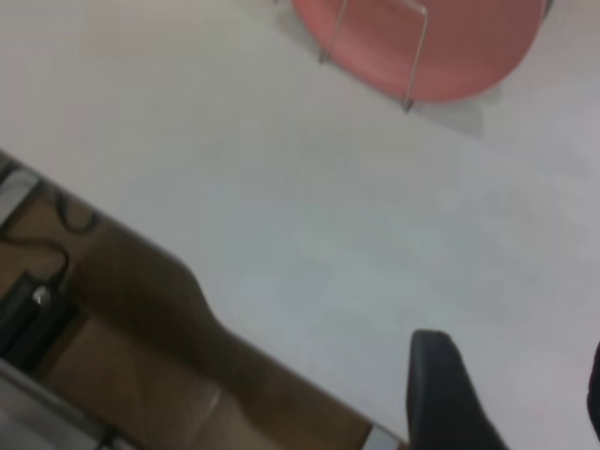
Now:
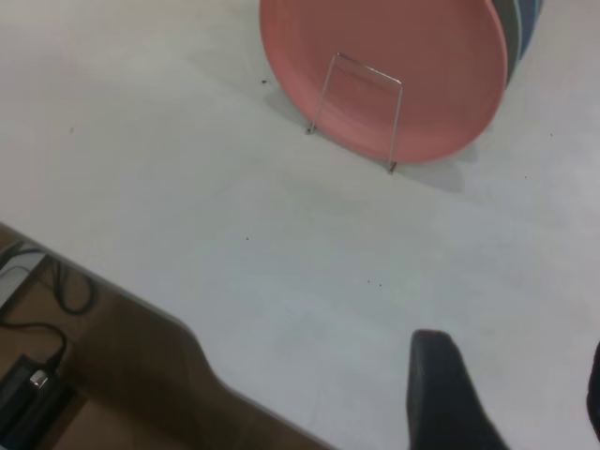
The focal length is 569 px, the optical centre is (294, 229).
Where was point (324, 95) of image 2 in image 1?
[341, 20]
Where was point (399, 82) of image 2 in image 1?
[425, 11]
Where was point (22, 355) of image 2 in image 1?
[25, 272]
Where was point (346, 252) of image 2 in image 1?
[354, 195]
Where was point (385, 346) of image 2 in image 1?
[389, 295]
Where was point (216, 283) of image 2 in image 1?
[217, 222]
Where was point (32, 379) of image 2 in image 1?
[35, 295]
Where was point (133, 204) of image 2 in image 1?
[132, 133]
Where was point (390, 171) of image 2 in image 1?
[406, 109]
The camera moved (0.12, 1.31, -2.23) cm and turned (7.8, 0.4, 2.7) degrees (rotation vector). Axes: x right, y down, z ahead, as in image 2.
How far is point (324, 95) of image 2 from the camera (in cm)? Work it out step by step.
Match in image 1: (341, 20)
Lens distortion: small
With the camera's turn undone = (341, 20) rotated by (-7.8, -0.4, -2.7) degrees = (328, 102)
Parallax in y = 102 - 95 = 7 px, too small to triangulate
Estimated depth ≈ 51.5 cm
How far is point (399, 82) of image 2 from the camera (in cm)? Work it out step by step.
Match in image 1: (425, 11)
Lens distortion: small
With the camera's turn undone = (425, 11) rotated by (-7.8, -0.4, -2.7) degrees = (407, 91)
Parallax in y = 91 - 82 = 9 px, too small to triangulate
Estimated depth ≈ 47.8 cm
